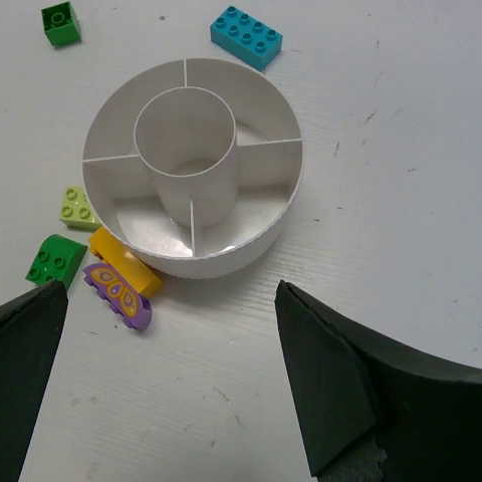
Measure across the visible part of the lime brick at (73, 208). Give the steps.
Actual size ≈ 3.7 cm
Endpoints: (65, 191), (83, 229)
Apparent size = √((83 − 65)² + (229 − 191)²) = 42 px
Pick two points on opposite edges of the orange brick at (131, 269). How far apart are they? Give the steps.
Actual size ≈ 7.0 cm
Endpoints: (91, 235), (157, 291)
Apparent size = √((157 − 91)² + (291 − 235)²) = 87 px
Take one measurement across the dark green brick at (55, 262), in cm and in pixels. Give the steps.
Actual size ≈ 3.6 cm
Endpoints: (37, 254), (76, 272)
Apparent size = √((76 − 37)² + (272 − 254)²) = 43 px
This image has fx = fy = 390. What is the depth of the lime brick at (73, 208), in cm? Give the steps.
Depth = focal length × actual size ÷ apparent size = 390 × 3.7 ÷ 42 = 34.4 cm
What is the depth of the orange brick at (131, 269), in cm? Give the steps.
Depth = focal length × actual size ÷ apparent size = 390 × 7.0 ÷ 87 = 31.4 cm
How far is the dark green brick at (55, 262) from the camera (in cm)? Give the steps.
Depth = focal length × actual size ÷ apparent size = 390 × 3.6 ÷ 43 = 32.7 cm
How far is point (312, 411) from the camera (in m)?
0.109
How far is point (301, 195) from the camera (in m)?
0.338
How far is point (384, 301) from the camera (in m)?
0.307
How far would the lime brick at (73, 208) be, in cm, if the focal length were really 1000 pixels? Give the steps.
Depth = focal length × actual size ÷ apparent size = 1000 × 3.7 ÷ 42 = 88.1 cm
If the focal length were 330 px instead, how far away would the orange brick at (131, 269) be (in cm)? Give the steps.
Depth = focal length × actual size ÷ apparent size = 330 × 7.0 ÷ 87 = 26.6 cm
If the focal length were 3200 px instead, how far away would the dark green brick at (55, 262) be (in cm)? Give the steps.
Depth = focal length × actual size ÷ apparent size = 3200 × 3.6 ÷ 43 = 267.9 cm
